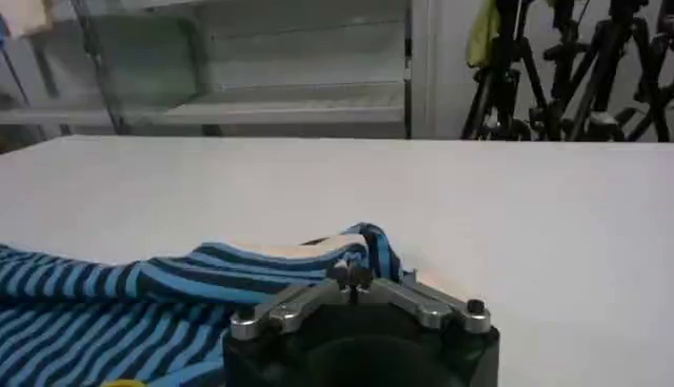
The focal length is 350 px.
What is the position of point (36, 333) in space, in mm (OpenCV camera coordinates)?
(-211, 93, 240)

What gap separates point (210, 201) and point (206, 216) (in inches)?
1.46

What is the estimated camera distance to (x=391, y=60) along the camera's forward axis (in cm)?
125.7

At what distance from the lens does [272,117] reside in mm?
1082

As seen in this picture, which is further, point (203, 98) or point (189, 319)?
point (203, 98)

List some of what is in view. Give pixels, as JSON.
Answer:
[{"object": "shirt", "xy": [358, 258]}]

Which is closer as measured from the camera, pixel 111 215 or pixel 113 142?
pixel 111 215

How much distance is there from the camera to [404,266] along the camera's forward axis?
10.74 inches

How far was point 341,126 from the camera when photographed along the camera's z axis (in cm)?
137.6

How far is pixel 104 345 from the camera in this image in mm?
222

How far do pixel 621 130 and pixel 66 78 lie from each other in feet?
7.681

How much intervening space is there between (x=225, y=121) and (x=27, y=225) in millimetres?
800

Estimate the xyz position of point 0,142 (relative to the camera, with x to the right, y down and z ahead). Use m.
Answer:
(-2.100, -0.355, 2.132)

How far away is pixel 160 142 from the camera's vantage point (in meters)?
0.664

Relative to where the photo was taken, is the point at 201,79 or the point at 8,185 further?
the point at 201,79

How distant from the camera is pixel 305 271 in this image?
0.828 feet

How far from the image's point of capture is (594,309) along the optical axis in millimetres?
217

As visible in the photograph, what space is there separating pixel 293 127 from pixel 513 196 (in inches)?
46.38
